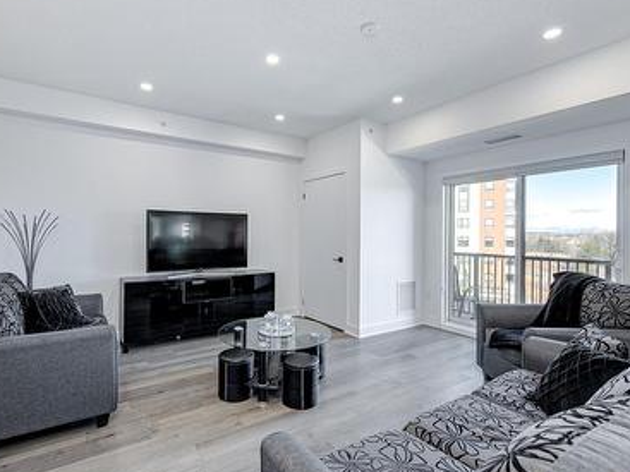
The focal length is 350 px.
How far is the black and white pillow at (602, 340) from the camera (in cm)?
166.1
